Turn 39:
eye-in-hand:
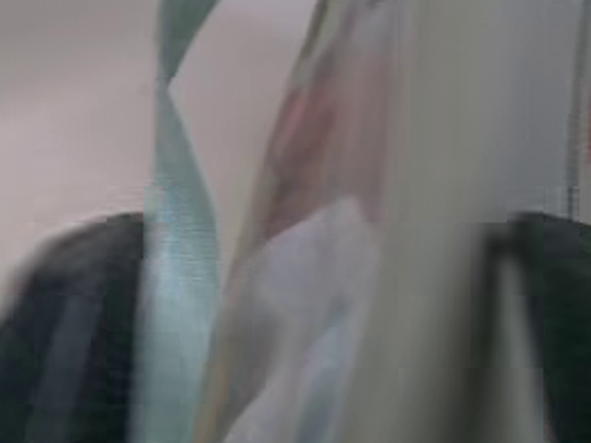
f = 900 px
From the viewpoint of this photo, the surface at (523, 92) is 11 centimeters away.
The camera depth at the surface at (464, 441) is 9 centimeters.
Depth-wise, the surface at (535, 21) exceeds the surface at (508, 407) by 2 centimeters.
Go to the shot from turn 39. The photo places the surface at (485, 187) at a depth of 10 centimeters.
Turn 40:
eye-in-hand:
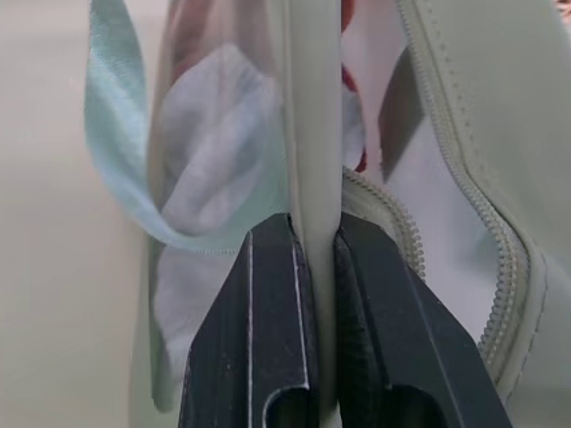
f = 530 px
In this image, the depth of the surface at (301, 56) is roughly 9 centimeters.
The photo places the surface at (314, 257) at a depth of 8 centimeters.
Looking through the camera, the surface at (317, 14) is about 9 centimeters away.
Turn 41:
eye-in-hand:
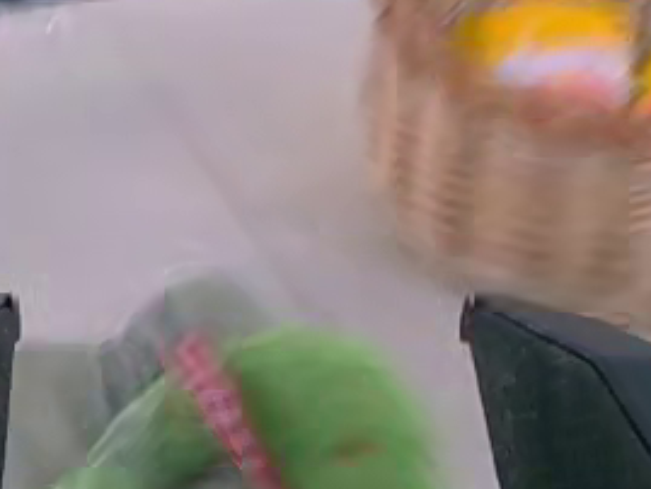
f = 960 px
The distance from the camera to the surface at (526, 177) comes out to 38 centimeters.
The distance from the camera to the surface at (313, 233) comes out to 48 centimeters.
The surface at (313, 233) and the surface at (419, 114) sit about 10 centimeters from each other.
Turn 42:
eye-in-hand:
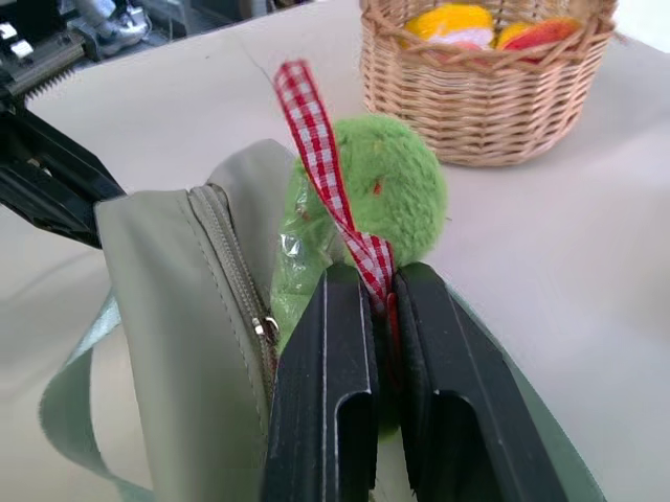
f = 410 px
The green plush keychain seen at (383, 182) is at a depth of 9 centimeters.
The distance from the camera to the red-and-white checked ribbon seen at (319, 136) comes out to 9 centimeters.
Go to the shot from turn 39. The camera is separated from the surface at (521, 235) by 9 centimeters.
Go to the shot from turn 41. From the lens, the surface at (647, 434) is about 7 centimeters away.
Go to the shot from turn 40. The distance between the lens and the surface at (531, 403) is 8 centimeters.
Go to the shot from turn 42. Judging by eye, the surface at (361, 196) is 9 centimeters from the camera.
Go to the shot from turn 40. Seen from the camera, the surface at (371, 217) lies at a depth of 9 centimeters.
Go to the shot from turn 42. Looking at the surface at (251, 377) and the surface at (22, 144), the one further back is the surface at (22, 144).
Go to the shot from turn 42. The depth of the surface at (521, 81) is 28 centimeters.
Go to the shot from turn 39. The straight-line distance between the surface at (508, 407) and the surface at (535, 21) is 5 centimeters.
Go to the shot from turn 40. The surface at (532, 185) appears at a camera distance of 10 centimeters.
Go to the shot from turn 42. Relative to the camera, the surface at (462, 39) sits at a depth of 38 centimeters.
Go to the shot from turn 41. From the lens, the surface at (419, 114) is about 40 centimeters away.
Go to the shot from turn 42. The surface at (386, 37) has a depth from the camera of 33 centimeters.
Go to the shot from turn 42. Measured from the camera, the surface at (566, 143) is 35 centimeters away.
